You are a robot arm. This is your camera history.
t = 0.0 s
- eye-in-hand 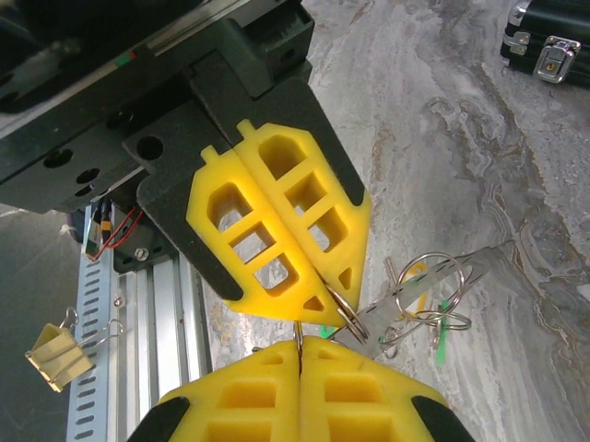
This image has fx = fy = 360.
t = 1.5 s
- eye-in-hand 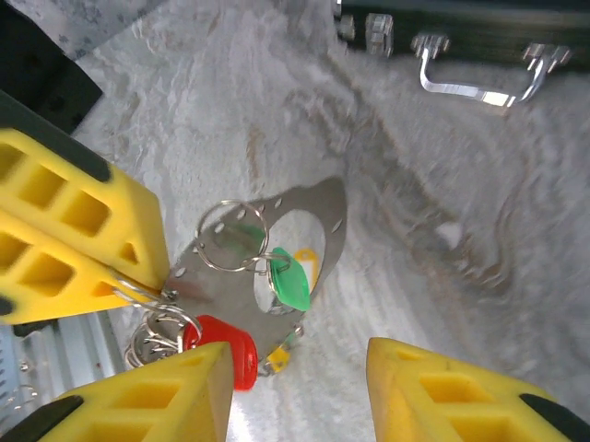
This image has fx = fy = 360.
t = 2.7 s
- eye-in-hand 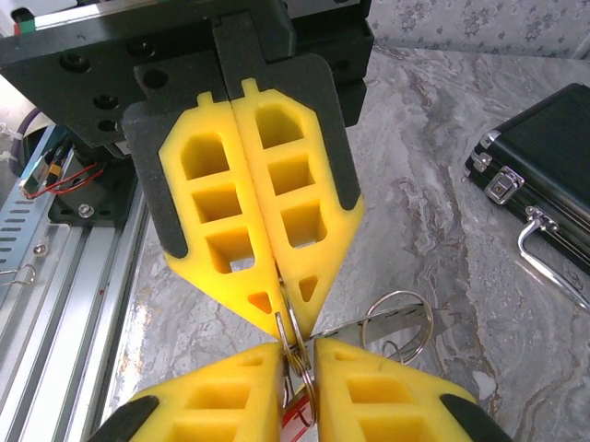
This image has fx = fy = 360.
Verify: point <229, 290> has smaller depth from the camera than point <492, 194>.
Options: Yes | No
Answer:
Yes
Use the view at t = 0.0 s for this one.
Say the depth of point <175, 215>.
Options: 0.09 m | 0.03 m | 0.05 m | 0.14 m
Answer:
0.09 m
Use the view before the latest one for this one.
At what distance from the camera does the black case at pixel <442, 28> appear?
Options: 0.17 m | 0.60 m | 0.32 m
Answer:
0.32 m
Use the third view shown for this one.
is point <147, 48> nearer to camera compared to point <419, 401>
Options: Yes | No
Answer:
No
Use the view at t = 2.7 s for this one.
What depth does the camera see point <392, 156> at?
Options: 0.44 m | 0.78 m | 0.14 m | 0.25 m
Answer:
0.44 m
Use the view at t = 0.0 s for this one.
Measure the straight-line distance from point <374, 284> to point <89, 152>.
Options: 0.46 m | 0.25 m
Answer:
0.25 m
